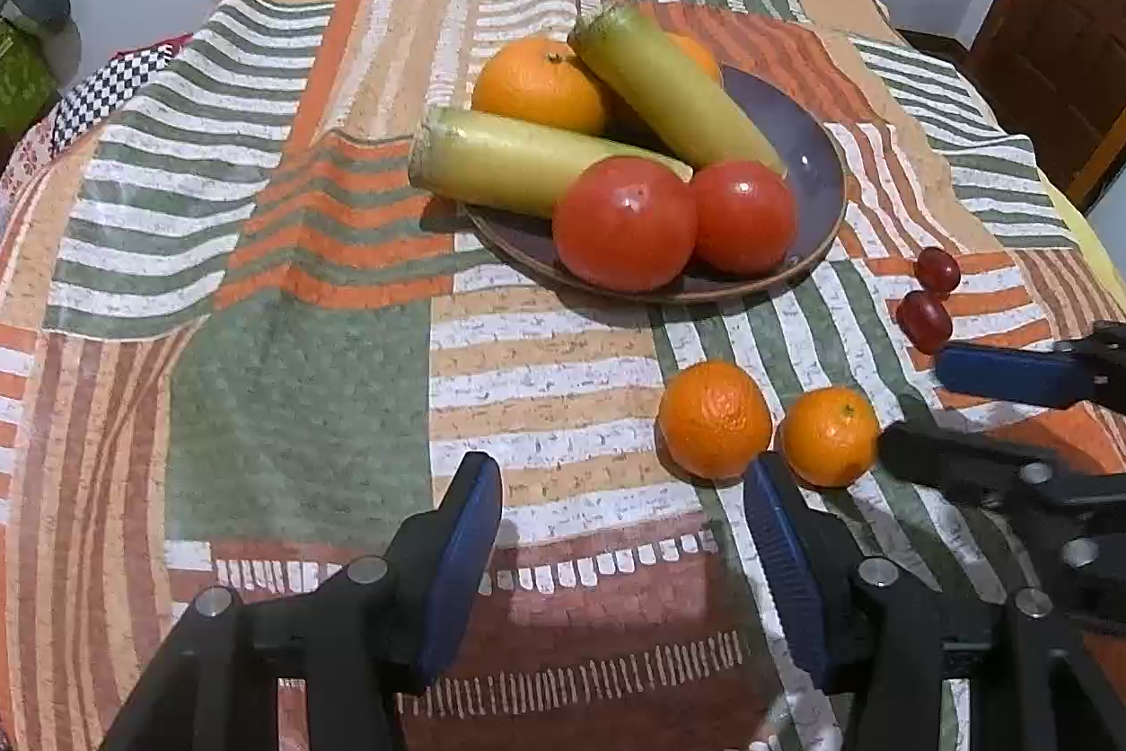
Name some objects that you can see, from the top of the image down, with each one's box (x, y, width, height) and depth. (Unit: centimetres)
green sugarcane piece: [568, 3, 218, 172], 22.3 cm
orange fruit: [471, 36, 140, 100], 22.5 cm
dark round plate: [464, 66, 381, 238], 26.6 cm
green sugarcane piece: [408, 106, 284, 112], 20.3 cm
red tomato: [552, 156, 145, 137], 17.4 cm
red tomato: [690, 160, 106, 116], 19.8 cm
red tomato: [914, 246, 47, 52], 23.0 cm
orange fruit: [657, 360, 115, 120], 15.8 cm
orange fruit: [779, 386, 101, 102], 16.5 cm

